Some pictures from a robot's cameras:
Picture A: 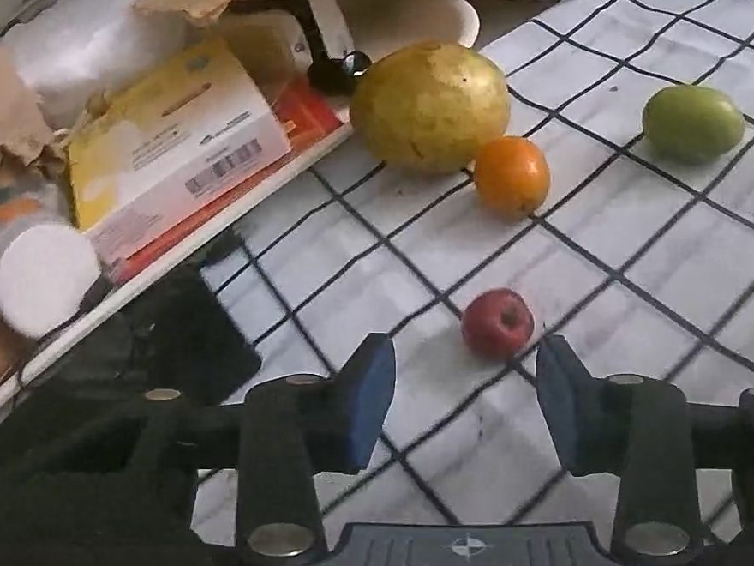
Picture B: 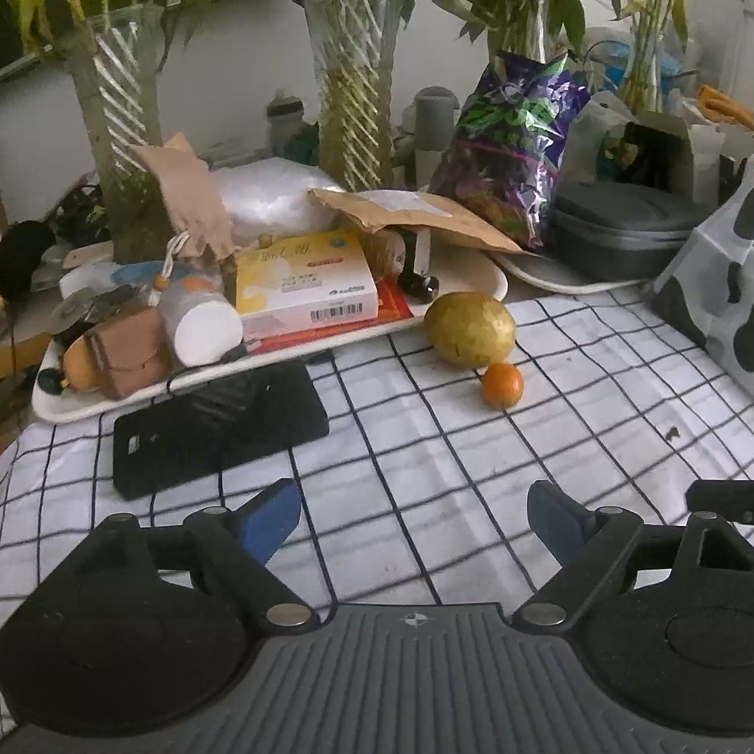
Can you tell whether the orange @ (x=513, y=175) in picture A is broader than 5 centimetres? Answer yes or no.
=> No.
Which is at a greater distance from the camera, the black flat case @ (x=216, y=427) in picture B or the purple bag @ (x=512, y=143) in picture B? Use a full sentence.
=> Measured from the camera, the farther of the black flat case @ (x=216, y=427) in picture B and the purple bag @ (x=512, y=143) in picture B is the purple bag.
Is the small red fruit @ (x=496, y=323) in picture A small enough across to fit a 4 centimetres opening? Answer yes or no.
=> Yes.
